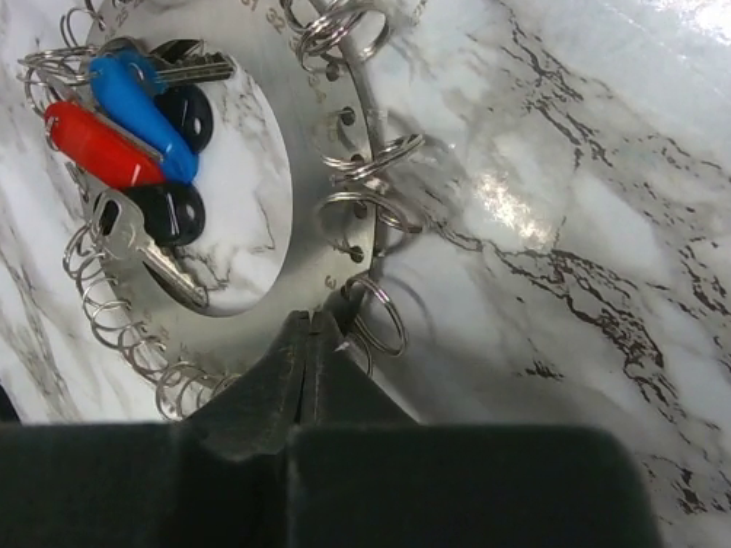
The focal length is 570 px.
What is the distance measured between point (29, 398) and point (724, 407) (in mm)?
340

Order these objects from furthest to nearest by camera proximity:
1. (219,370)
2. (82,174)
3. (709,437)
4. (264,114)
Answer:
(82,174), (219,370), (264,114), (709,437)

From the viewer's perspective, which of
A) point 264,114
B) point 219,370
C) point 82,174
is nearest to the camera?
point 264,114

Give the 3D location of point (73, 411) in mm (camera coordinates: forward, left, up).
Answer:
(287, 149, -70)

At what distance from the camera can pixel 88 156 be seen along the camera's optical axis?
183mm

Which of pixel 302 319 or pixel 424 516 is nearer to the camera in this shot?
pixel 424 516

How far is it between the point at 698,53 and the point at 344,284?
0.298ft

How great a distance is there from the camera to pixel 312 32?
13.6 cm

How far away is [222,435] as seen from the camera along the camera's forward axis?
73mm

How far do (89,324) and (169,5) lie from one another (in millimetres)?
154

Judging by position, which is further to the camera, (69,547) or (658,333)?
(658,333)

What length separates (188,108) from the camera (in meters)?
0.173

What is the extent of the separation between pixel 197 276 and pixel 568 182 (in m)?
0.129

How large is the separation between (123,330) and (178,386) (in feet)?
0.137

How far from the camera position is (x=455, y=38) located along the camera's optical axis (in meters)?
0.121

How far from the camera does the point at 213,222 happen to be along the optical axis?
0.184m

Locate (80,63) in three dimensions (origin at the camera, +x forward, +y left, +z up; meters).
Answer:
(0.188, 0.098, 0.072)

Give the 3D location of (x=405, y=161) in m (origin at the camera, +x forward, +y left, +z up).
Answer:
(0.135, -0.009, 0.027)

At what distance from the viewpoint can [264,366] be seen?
0.343ft

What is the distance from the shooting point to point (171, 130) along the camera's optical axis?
174 millimetres

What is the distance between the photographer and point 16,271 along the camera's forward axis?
29.7 cm

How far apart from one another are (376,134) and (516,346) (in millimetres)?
59

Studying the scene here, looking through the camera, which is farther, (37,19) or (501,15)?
(37,19)
